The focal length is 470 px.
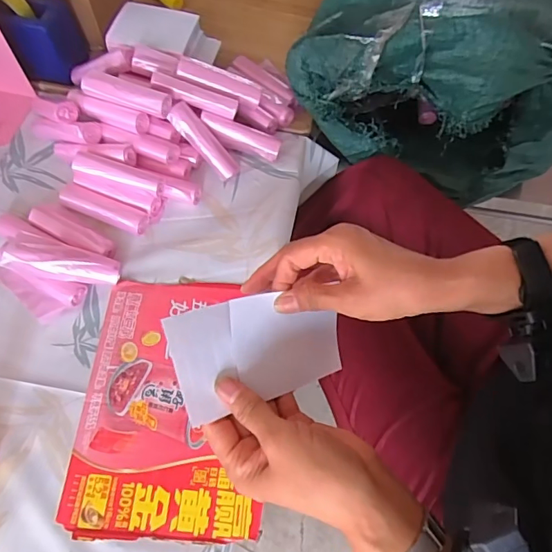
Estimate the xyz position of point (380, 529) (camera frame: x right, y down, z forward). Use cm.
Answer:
(6.3, 15.3, 28.5)

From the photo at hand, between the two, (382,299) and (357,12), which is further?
(357,12)

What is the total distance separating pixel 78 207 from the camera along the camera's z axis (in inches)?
24.57

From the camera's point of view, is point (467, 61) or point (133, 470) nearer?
point (133, 470)

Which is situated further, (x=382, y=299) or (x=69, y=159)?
(x=69, y=159)

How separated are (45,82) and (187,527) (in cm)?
66.1

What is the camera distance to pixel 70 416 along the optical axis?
20.51 inches

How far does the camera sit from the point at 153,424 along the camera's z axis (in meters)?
0.513

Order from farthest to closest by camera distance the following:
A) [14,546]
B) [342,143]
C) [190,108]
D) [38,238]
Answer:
[342,143], [190,108], [38,238], [14,546]

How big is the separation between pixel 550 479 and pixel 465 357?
0.218 m

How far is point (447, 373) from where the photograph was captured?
0.548 metres

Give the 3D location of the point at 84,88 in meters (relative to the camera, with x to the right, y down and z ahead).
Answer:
(-0.255, -0.250, 0.631)

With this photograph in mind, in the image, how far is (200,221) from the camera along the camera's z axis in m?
0.637

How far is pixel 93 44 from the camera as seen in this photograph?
0.757 m

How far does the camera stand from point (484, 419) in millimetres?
413

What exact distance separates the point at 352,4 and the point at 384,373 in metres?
0.598

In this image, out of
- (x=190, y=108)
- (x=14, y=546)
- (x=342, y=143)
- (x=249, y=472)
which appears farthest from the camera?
(x=342, y=143)

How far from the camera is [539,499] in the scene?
32.9cm

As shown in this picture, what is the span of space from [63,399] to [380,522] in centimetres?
38.4

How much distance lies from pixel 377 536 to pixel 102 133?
1.911 ft

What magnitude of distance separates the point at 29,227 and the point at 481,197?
0.617 meters

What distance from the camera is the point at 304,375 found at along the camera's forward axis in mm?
389

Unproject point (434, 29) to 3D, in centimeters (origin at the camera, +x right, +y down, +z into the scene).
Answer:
(20.0, -31.1, 59.6)
